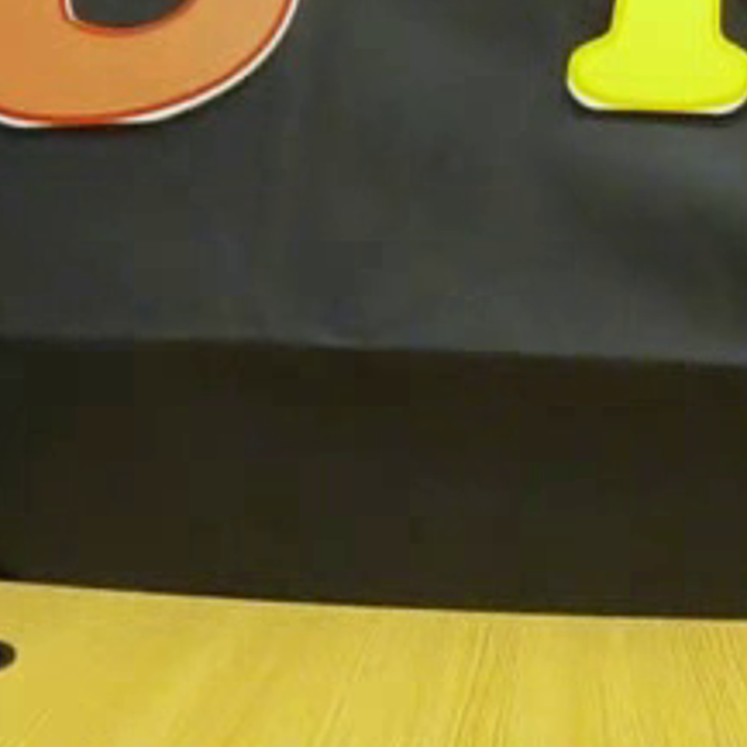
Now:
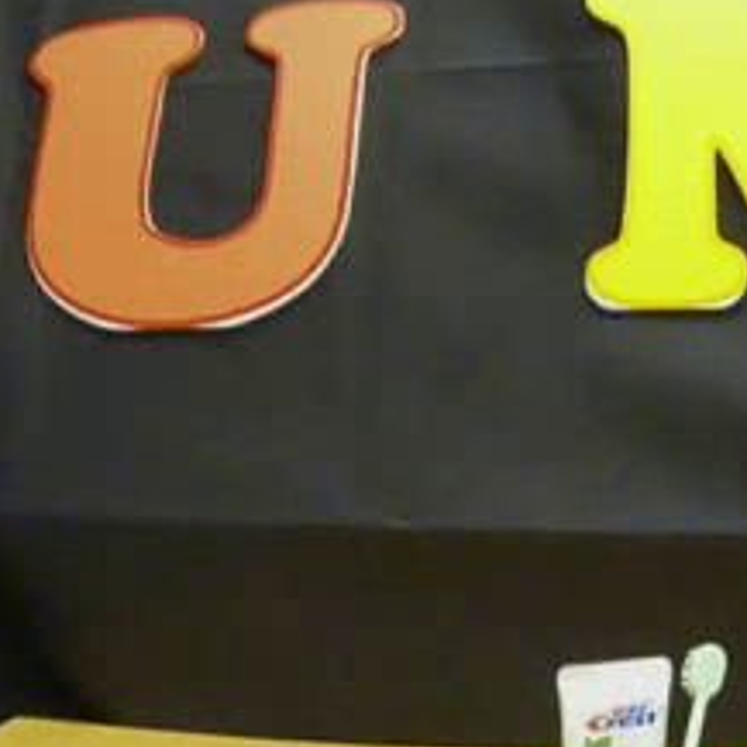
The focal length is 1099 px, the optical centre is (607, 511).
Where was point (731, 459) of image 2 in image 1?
[724, 280]
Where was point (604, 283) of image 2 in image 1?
[588, 80]
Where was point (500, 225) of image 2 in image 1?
[472, 17]
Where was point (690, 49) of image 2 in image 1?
out of view
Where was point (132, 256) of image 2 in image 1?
[48, 48]
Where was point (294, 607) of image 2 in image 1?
[215, 446]
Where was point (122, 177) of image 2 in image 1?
out of view
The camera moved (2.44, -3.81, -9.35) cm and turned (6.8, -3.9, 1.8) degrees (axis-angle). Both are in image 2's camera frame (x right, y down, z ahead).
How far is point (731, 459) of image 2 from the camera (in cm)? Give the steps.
Same point in image 1: (724, 280)
Lens distortion: too large to triangulate
Depth ≈ 72.1 cm
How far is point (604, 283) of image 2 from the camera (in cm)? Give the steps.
Same point in image 1: (588, 80)
Lens distortion: too large to triangulate
Depth ≈ 72.1 cm
